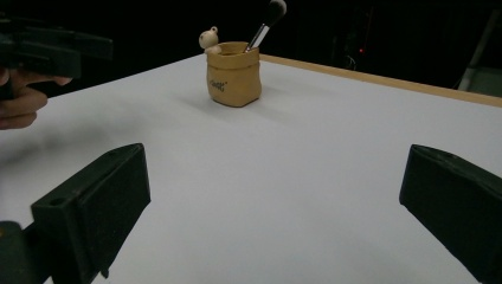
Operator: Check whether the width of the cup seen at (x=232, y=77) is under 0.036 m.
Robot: no
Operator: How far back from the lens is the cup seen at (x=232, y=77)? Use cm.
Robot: 35.4 cm, roughly.
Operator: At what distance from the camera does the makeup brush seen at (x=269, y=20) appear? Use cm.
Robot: I'd estimate 34.2 cm.
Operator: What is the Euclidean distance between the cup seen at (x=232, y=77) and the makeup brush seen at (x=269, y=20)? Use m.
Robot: roughly 0.089 m
